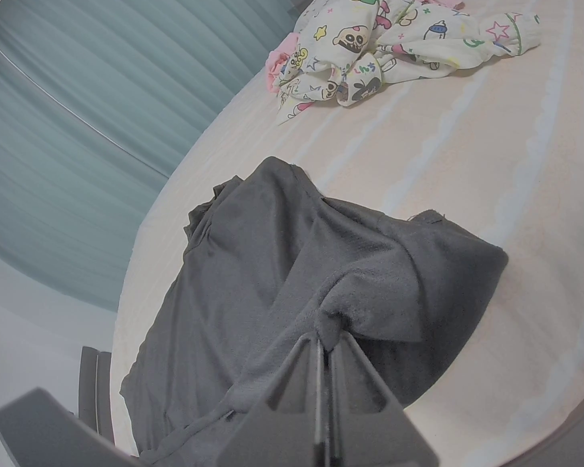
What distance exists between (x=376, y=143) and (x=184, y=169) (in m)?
0.90

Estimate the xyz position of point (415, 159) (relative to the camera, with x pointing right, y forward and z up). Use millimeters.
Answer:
(99, 144, 60)

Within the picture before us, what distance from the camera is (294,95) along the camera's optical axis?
0.980 feet

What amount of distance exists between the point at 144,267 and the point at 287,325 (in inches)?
25.68

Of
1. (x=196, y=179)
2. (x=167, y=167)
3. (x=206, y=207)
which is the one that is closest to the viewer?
(x=206, y=207)

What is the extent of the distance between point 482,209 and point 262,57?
171.8 cm

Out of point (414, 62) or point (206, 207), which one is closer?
point (414, 62)

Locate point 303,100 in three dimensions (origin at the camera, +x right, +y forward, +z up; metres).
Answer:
(0.014, 0.303, 0.217)

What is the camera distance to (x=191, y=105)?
4.067 ft

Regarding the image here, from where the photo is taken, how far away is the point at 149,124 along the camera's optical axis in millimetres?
1190

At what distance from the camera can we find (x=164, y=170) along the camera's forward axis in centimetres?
140.8

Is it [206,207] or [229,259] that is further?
[206,207]

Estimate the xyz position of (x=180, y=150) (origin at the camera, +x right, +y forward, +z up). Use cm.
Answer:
(-82.9, 138.3, 59.2)

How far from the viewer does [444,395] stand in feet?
0.23

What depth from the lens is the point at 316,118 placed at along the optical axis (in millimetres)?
279

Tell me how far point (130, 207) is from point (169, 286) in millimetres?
1587

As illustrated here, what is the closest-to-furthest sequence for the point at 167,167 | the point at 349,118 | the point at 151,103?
the point at 349,118 < the point at 151,103 < the point at 167,167

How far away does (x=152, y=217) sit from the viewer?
924 mm

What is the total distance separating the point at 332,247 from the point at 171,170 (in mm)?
1667

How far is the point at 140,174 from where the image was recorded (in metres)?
1.35

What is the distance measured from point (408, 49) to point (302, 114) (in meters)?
0.19

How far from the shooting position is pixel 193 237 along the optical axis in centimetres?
31.7
